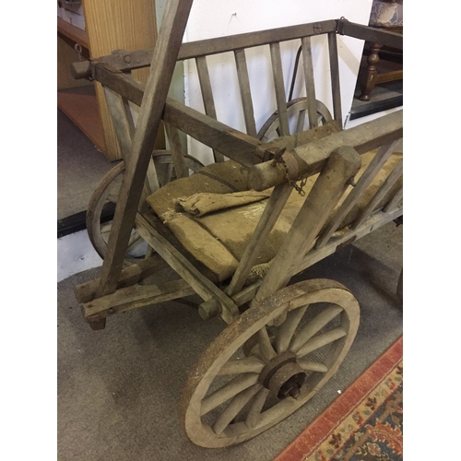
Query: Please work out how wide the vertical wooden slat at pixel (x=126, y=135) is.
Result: From the image, the width of the vertical wooden slat at pixel (x=126, y=135) is estimated at 4cm.
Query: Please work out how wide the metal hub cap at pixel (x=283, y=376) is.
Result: From the image, the width of the metal hub cap at pixel (x=283, y=376) is estimated at 10cm.
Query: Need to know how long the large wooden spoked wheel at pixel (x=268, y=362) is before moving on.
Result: From one end to the other, the large wooden spoked wheel at pixel (x=268, y=362) is roughly 50cm.
